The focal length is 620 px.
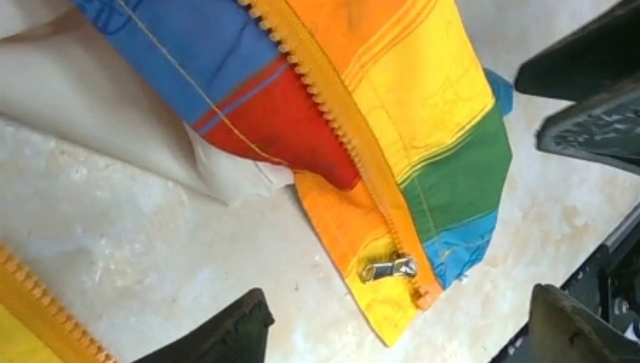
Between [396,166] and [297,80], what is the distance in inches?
2.23

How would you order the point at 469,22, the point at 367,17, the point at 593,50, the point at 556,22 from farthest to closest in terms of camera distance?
the point at 556,22
the point at 469,22
the point at 593,50
the point at 367,17

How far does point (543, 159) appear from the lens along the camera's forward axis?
353mm

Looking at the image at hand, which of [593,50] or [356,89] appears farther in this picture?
[593,50]

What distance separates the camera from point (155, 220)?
0.182 meters

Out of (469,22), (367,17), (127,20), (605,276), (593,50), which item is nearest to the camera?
(127,20)

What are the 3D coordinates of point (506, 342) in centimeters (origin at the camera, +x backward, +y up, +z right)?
(-34.1, -9.3, 10.7)

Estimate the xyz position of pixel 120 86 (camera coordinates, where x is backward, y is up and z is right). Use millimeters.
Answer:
(-162, 23, -49)

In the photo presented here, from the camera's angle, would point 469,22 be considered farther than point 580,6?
No

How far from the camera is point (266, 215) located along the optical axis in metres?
0.210

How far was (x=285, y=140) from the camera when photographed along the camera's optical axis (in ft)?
0.539

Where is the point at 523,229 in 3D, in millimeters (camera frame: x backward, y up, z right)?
(-344, -27, 118)

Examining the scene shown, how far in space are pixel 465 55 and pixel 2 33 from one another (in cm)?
11.8

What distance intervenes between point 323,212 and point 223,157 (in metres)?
0.056

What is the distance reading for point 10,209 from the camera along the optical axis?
0.155 meters

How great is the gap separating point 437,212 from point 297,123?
0.302ft

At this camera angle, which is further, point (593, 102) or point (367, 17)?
point (593, 102)

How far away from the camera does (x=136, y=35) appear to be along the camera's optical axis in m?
0.138

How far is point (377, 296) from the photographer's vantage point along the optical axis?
252 millimetres

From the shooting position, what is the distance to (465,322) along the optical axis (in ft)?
1.006

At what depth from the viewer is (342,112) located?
0.543 feet

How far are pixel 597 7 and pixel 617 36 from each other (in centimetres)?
18.4

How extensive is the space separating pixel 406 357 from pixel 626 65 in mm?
156
